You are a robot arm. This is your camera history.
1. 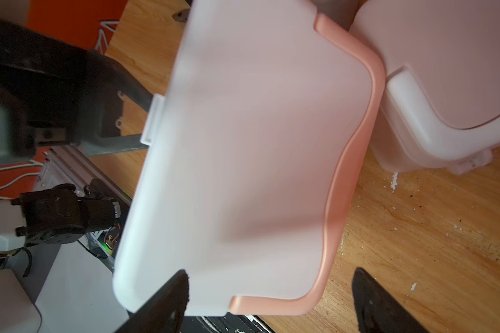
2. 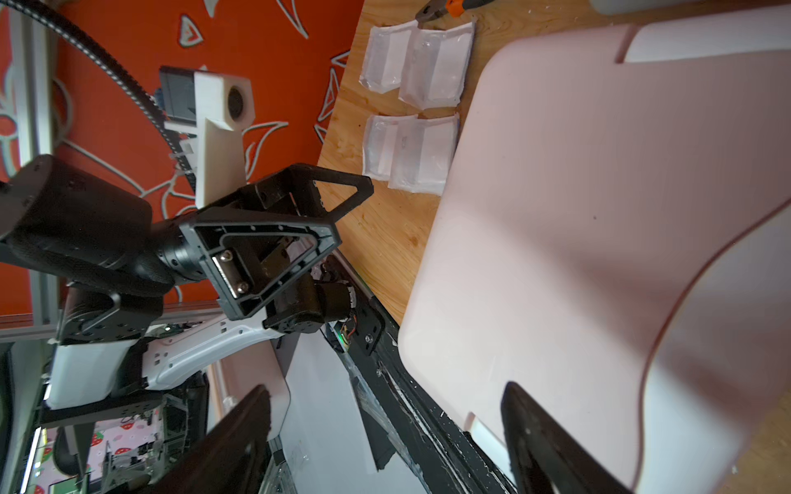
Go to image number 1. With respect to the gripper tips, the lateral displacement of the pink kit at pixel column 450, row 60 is 13.4 centimetres right.
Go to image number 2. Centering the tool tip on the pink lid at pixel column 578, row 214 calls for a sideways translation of 8.7 centimetres right.
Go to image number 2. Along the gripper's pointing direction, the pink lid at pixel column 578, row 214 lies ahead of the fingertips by 5.8 centimetres.
